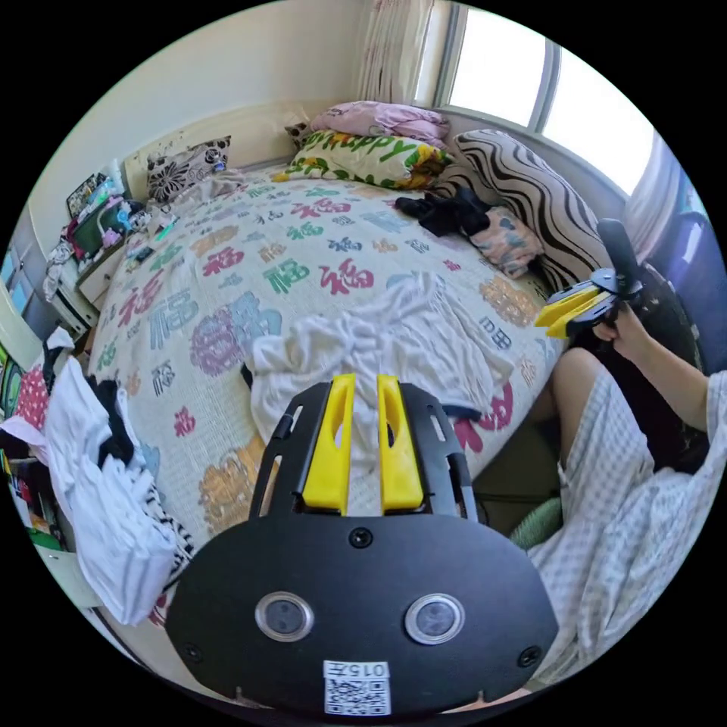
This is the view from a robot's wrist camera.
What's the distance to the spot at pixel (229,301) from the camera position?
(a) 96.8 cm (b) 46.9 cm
b
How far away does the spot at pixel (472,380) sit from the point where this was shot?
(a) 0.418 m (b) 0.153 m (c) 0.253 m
a
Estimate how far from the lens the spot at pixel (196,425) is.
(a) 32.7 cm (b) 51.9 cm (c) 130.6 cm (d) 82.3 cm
a
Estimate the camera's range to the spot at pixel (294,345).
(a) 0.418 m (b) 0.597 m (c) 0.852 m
a
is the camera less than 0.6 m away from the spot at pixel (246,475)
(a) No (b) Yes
b
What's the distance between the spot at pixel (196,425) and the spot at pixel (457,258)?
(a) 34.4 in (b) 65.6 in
a
